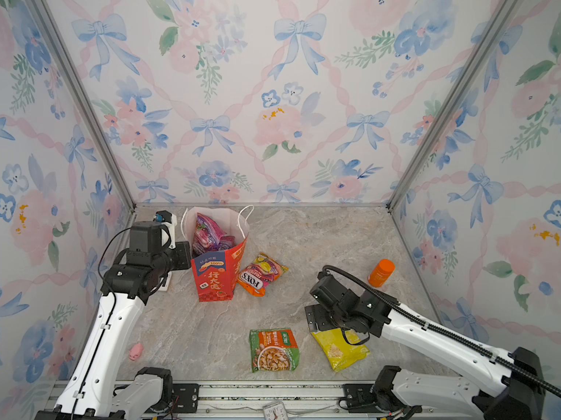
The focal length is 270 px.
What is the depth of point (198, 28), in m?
0.77
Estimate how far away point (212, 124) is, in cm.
98.7
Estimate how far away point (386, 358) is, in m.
0.82
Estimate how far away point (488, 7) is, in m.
0.72
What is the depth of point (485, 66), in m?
0.79
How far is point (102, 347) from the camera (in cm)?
42.3
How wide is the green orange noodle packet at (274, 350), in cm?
14.5
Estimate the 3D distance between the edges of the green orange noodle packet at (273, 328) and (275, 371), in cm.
12.0
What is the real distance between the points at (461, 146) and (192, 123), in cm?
90.2
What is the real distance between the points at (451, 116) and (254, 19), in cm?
70.8
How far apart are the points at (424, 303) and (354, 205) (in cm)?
49.8
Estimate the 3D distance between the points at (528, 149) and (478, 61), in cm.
31.5
